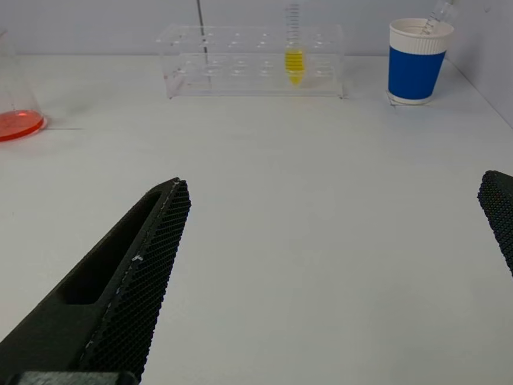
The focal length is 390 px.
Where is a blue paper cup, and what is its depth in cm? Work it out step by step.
Position in the image: (418, 48)
Edge pixels: (419, 103), (422, 18)
Apparent size = sqrt((422 - 419)^2 + (103 - 18)^2) = 85 px
True size ≈ 10.8 cm
Distance from the camera = focal length * true size / apparent size = 390 * 10.8 / 85 = 49.6 cm
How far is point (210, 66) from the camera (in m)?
0.520
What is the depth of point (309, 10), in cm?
61.6
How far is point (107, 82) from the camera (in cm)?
55.7
